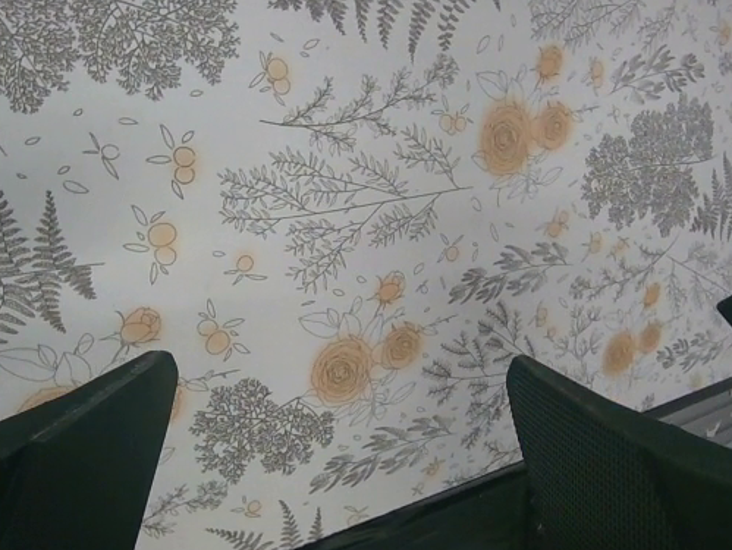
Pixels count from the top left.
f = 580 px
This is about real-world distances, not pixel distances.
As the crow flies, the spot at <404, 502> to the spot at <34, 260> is 0.268 m.
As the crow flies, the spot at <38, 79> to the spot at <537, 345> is 0.340 m.
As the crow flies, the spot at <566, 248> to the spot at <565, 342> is 0.072 m.
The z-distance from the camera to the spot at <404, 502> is 0.377 m.
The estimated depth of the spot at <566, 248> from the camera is 0.408 m.
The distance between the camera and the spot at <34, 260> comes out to 0.234 m.
